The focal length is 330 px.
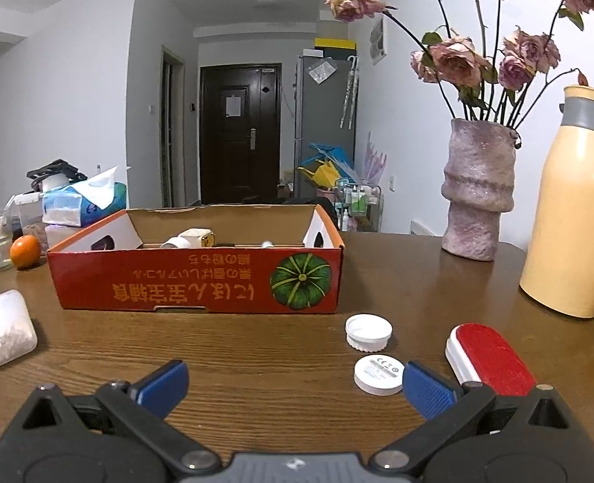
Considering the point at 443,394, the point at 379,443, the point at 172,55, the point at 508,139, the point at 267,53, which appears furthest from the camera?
the point at 267,53

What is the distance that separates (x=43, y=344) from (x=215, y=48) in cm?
495.7

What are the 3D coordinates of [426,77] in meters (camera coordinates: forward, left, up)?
(0.521, -0.235, 0.310)

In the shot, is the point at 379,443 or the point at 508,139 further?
the point at 508,139

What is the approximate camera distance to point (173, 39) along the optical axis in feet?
10.491

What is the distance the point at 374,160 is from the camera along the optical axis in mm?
2278

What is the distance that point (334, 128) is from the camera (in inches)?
115.68

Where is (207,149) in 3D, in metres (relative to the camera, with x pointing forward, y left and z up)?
(4.592, 1.294, 1.379)

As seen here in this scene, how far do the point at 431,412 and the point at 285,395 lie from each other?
13.9 centimetres

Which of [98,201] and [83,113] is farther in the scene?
[83,113]

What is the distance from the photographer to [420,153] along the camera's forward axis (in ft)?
4.749

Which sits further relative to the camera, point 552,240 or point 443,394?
point 552,240

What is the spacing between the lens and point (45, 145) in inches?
91.92

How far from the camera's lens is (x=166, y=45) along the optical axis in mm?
3000

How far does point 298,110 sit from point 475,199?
105.17 inches

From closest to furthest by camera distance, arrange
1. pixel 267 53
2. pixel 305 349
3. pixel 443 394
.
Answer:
1. pixel 443 394
2. pixel 305 349
3. pixel 267 53

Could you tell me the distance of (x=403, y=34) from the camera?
1.517 meters

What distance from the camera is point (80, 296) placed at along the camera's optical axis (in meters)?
0.308

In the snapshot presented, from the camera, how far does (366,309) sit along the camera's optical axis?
0.340 m

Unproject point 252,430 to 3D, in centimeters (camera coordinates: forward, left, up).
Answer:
(18.1, 2.9, -11.8)

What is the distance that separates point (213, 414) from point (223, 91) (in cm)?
487.6

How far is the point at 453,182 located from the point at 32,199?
75.1 cm

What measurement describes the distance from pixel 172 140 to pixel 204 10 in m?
1.779
